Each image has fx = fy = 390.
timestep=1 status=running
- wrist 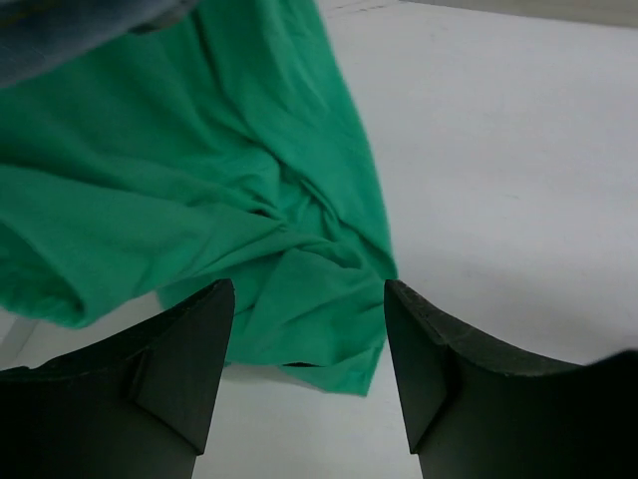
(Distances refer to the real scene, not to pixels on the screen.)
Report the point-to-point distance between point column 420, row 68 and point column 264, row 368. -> 349 mm
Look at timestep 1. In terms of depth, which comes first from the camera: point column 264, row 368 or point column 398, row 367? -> Pretty sure it's point column 398, row 367.
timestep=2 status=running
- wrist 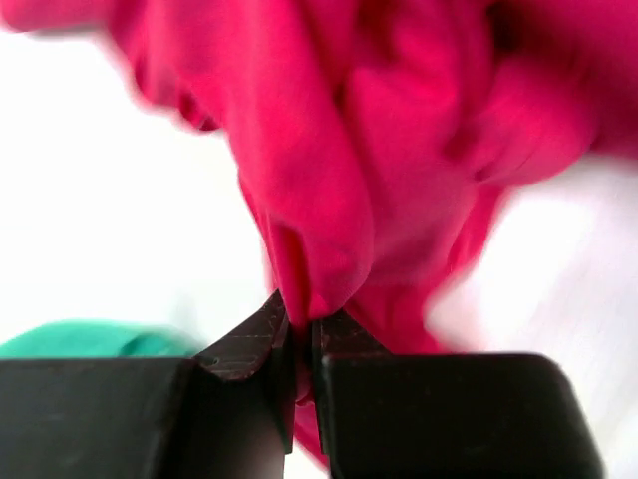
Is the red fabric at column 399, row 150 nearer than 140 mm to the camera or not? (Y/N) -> Y
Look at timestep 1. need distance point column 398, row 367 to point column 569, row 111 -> The distance is about 382 mm.
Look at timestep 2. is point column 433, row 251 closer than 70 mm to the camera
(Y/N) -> N
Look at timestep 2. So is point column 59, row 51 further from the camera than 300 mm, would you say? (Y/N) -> N
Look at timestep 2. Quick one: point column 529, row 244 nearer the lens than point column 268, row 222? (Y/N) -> N
